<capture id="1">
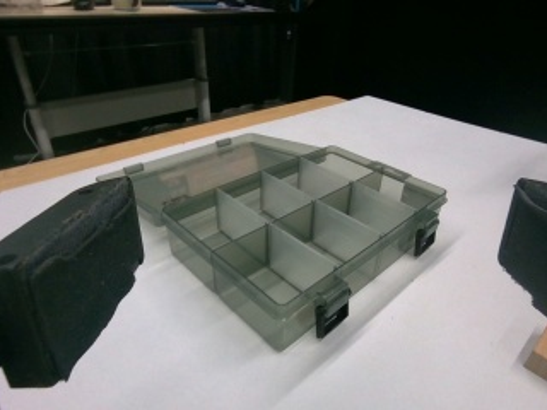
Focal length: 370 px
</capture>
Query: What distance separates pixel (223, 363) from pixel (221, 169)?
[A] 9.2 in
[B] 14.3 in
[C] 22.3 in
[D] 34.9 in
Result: A
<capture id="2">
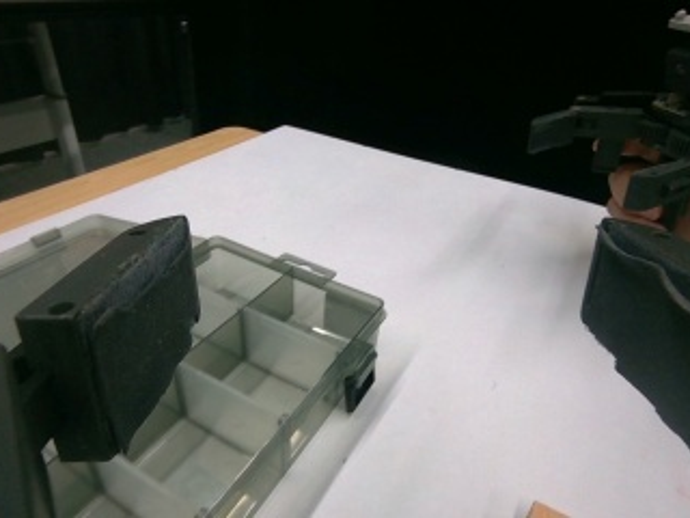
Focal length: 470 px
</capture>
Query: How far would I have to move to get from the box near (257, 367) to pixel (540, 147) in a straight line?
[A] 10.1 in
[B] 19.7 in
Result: A
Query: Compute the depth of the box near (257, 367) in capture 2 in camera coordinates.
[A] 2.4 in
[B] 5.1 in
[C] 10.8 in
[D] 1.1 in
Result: C
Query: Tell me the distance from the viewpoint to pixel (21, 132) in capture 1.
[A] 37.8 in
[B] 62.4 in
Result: B
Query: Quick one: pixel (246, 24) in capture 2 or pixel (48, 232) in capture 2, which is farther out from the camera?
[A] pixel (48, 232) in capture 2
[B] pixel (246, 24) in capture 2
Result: B
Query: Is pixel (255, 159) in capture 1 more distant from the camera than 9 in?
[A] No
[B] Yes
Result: B
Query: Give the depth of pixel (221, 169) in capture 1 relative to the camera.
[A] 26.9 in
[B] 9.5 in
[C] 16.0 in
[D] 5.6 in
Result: C
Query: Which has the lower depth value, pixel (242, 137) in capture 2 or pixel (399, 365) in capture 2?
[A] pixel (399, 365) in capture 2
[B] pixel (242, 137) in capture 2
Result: A
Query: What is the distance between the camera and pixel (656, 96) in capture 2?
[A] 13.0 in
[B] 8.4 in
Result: A
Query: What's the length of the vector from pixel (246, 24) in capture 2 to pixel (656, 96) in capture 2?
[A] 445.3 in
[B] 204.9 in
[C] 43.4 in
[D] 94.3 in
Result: C
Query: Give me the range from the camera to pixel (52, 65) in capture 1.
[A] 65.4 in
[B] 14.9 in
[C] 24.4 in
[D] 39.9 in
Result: A
